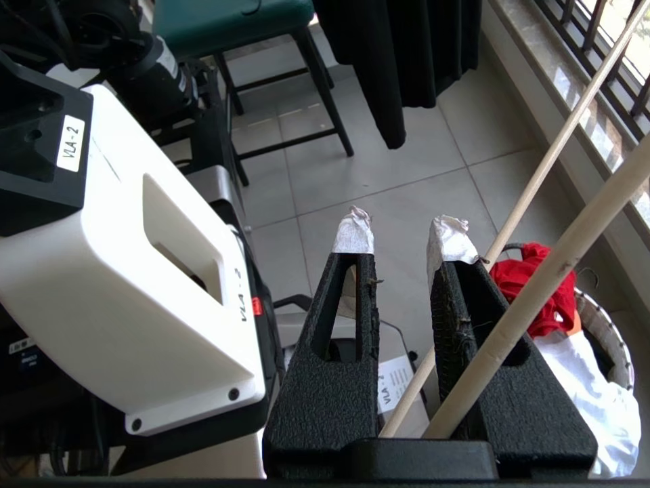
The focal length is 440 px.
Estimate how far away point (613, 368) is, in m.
0.842
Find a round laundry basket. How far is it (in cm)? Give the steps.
Location: (597, 322)
Edges: (582, 291), (631, 392)
Size in pixels = sqrt((631 - 582)^2 + (392 - 291)^2) = 112 px
Actual size ≈ 20.0 cm
Depth = focal length * actual size / size in pixels = 440 * 20.0 / 112 = 78.6 cm
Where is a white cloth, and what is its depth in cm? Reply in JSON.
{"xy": [607, 404], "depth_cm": 75.8}
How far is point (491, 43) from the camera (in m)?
1.640
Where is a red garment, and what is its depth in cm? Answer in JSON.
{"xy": [510, 272], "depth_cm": 85.2}
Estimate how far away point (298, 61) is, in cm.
171.6
